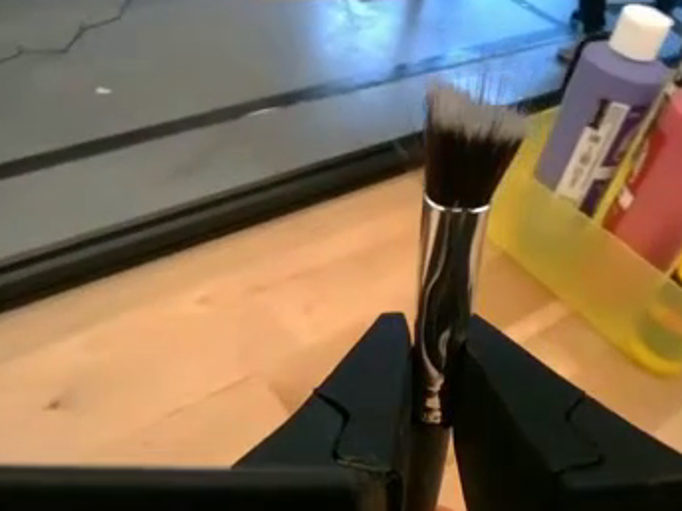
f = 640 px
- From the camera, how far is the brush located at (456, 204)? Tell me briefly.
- I'd say 7.9 cm.
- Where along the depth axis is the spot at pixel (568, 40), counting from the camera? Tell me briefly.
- 280.3 cm, roughly.
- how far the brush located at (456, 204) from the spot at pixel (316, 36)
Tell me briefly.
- They're about 254.9 cm apart.
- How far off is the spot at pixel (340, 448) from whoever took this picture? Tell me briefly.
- Looks like 6.2 cm.
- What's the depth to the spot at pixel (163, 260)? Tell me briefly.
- Estimated at 38.4 cm.
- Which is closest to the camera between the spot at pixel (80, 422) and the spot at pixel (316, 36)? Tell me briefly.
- The spot at pixel (80, 422) is closest.
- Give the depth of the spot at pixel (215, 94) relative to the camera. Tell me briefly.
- The camera is 207.6 cm from the spot at pixel (215, 94).
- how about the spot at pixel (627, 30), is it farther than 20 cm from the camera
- yes
